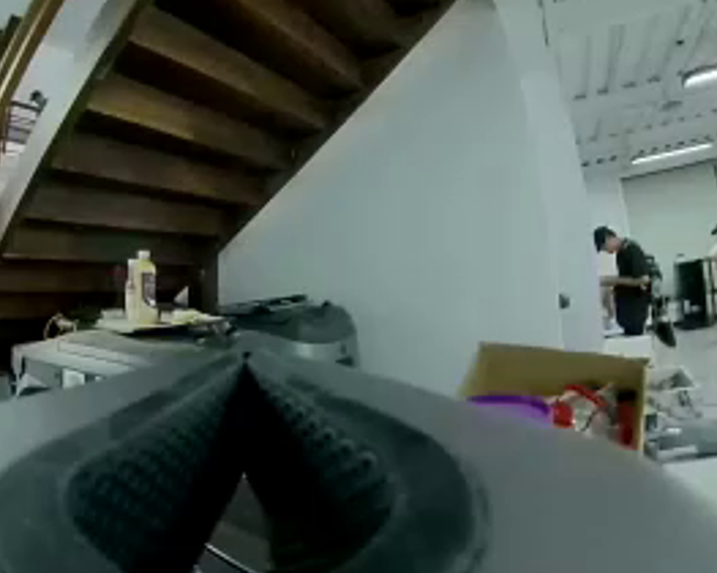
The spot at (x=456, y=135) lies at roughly 1.81 m from the camera.
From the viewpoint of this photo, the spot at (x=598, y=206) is 6.15 m away.
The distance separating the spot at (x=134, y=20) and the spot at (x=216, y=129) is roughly 0.71 m.
